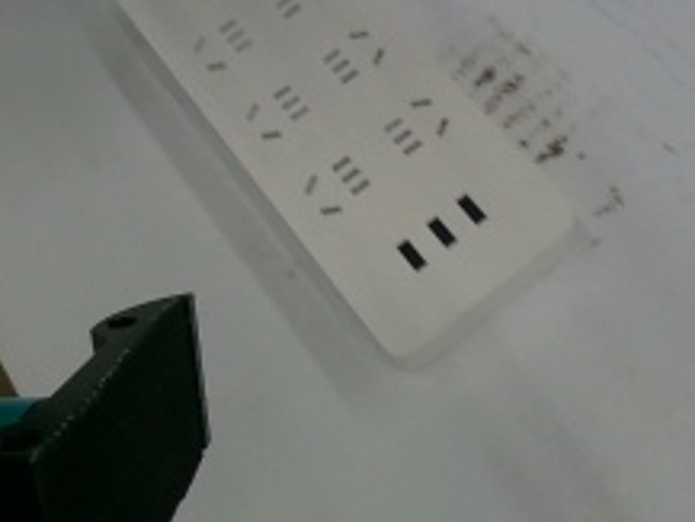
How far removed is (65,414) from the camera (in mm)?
71

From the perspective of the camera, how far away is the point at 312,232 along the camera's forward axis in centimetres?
26.4

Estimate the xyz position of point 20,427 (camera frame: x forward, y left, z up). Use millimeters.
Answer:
(69, 31, -16)

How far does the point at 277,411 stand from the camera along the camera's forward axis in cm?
27.4

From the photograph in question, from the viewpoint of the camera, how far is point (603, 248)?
0.267 meters

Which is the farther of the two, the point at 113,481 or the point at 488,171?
the point at 488,171

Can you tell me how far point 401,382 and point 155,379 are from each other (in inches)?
7.32

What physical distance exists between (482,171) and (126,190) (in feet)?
0.524

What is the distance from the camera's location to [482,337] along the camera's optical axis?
0.266 m

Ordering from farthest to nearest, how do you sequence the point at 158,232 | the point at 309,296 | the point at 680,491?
1. the point at 158,232
2. the point at 309,296
3. the point at 680,491

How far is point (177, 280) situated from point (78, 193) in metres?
0.066

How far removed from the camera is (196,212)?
30.9 centimetres

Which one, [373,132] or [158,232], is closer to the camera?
[373,132]

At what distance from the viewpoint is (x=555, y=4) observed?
307 millimetres

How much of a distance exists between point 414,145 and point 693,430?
147 millimetres

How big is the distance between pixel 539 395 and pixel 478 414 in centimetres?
2.4

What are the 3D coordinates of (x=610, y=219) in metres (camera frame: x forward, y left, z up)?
(0.271, -0.105, 0.017)

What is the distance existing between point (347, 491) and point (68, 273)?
15.4cm

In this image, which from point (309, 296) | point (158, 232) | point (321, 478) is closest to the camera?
point (321, 478)

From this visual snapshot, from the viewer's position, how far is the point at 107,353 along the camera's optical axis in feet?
0.277

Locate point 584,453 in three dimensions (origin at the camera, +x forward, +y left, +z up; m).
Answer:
(0.245, -0.087, -0.070)

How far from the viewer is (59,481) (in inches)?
2.64

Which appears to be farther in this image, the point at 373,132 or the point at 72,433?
the point at 373,132
